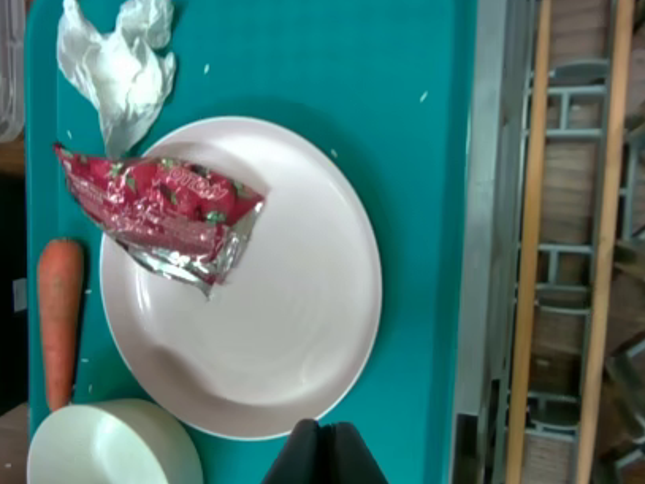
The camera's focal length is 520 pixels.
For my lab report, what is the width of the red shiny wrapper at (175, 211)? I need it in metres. 0.059 metres
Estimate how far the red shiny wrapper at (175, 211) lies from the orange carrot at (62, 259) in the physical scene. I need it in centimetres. Straight line: 10.9 centimetres.
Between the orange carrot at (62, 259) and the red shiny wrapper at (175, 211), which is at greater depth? The farther one is the orange carrot.
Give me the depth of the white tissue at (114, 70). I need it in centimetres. Looks like 30.6 centimetres.
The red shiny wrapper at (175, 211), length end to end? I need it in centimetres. That's around 11.3 centimetres.
